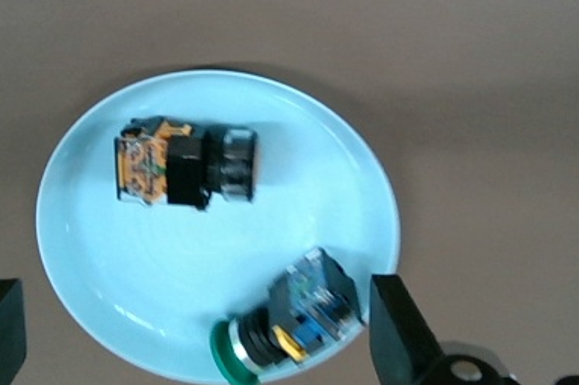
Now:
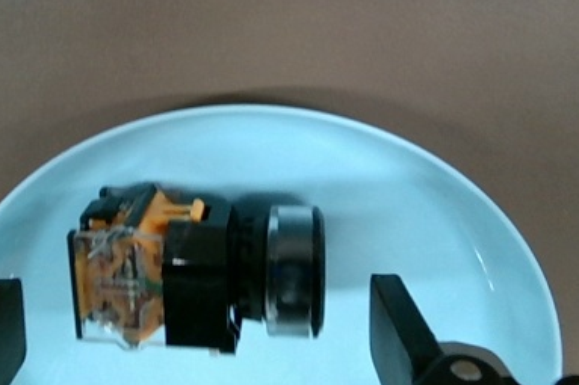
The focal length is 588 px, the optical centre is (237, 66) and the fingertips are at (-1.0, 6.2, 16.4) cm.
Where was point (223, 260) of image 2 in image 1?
[200, 157]
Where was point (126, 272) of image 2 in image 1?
[146, 162]
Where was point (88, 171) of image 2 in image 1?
[124, 107]
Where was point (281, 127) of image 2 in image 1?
[239, 86]
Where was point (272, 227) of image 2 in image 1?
[228, 141]
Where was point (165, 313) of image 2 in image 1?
[167, 185]
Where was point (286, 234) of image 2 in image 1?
[236, 146]
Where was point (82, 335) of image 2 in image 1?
[120, 198]
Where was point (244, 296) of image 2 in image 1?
[210, 177]
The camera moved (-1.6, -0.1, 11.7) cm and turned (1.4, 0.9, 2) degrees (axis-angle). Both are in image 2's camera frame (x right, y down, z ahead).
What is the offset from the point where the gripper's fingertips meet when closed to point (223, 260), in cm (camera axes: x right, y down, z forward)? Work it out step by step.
Match in image 1: (200, 157)
Lens distortion: small
With the camera's turn undone = (200, 157) rotated by (-1.4, -0.9, -2) degrees = (194, 173)
Shift in y = 173 - 260 = -87 px
Pixels from centre = 173 - 66 = 107 px
Depth = (focal length * move down - pixels from centre * move ahead) / shift = (588 * (-0.1) - 107 * 11.7) / (-87) = (-58.8 - 1251.9) / (-87) = -1310.7 / (-87) = 15.1 cm
Right of the camera = (x - centre x) * depth / focal length = (223 - 237) * 15.1 / 588 = -0.4 cm
Down from the camera = (y - centre y) * depth / focal length = (260 - 66) * 15.1 / 588 = 5.0 cm
From the fingertips = (right, down, depth) - fingertips = (-0.4, 5.0, 15.1) - (-1.0, 6.2, 16.4) = (0.6, -1.2, -1.3) cm
If I closed now, would that point be between the fingertips? maybe
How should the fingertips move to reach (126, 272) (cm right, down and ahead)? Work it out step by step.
Match in image 1: (146, 162)
Lens distortion: small
With the camera's turn undone = (146, 162) rotated by (-1.4, -0.9, -2) degrees = (140, 180)
Shift in y = 180 - 272 = -92 px
Pixels from centre = 180 - 66 = 114 px
Depth = (focal length * move down - pixels from centre * move ahead) / shift = (588 * (-0.1) - 114 * 11.7) / (-92) = (-58.8 - 1333.8) / (-92) = -1392.6 / (-92) = 15.1 cm
Right of the camera = (x - centre x) * depth / focal length = (126 - 237) * 15.1 / 588 = -2.9 cm
Down from the camera = (y - centre y) * depth / focal length = (272 - 66) * 15.1 / 588 = 5.3 cm
From the fingertips = (right, down, depth) - fingertips = (-2.9, 5.3, 15.1) - (-1.0, 6.2, 16.4) = (-1.9, -0.9, -1.3) cm
If I closed now, would that point be between the fingertips? maybe
